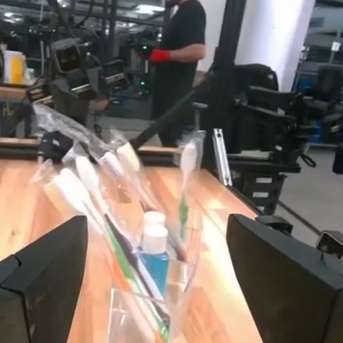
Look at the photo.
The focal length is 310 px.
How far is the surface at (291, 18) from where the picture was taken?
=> 439.7 centimeters.
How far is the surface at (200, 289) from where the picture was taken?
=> 37.5 centimeters.
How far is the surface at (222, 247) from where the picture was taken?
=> 47.4 centimeters.
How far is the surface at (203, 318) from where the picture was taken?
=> 33.2 centimeters.
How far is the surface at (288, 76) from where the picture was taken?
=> 462.1 centimeters.
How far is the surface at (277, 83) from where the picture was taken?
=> 261.1 centimeters.
